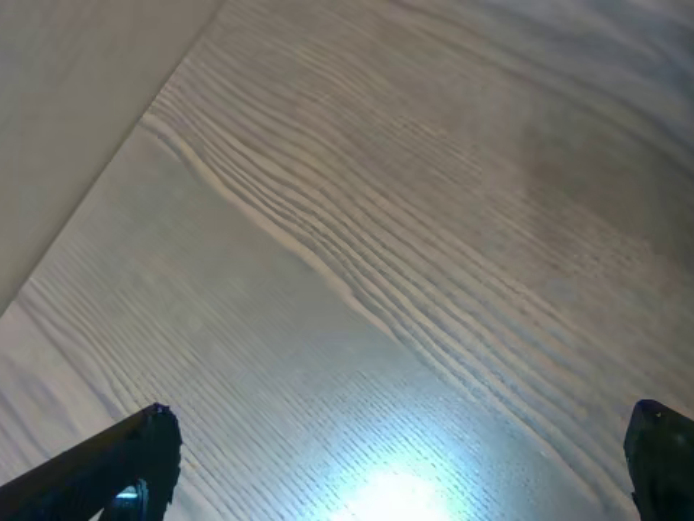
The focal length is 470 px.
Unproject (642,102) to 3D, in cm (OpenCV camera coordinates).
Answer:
(19.2, -10.3, 28.6)

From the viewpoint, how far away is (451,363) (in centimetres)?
30.4

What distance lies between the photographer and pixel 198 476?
0.357 m

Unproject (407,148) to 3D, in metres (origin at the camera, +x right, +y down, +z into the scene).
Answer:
(0.044, -0.081, 0.340)

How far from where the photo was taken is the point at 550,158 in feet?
0.990

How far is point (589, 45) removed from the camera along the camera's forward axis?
0.304 meters

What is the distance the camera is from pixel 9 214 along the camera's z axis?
415 millimetres

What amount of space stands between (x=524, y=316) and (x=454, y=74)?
0.590ft

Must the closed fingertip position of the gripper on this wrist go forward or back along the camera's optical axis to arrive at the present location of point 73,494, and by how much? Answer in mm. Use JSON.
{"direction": "back", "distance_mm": 25}

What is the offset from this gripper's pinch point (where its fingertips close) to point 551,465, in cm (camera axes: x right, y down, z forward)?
(11.6, 9.1, 17.9)

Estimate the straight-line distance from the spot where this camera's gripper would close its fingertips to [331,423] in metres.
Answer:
0.246

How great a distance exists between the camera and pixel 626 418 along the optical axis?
10.35 inches

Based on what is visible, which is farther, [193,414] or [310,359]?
[193,414]

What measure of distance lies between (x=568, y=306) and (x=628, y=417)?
0.241 feet

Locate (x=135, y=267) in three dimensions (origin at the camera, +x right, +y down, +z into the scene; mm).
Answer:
(-175, 6, 410)

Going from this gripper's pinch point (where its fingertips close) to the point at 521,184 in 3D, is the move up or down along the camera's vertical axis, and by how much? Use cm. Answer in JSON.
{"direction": "up", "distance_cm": 8.5}

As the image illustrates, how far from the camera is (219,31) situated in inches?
16.51

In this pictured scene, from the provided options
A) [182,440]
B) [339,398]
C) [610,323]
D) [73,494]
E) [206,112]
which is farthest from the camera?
[206,112]

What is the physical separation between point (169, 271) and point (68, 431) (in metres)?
0.158

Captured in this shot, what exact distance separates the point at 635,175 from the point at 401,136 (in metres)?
0.160

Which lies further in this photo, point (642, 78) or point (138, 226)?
point (138, 226)

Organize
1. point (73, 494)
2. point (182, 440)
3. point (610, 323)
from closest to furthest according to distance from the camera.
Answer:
1. point (73, 494)
2. point (610, 323)
3. point (182, 440)

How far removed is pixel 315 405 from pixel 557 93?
27.3 cm

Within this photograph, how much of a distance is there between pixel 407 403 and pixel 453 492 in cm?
6.2

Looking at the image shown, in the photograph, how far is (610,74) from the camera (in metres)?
0.296

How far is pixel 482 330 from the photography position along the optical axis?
301mm

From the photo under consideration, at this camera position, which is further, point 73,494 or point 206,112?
point 206,112
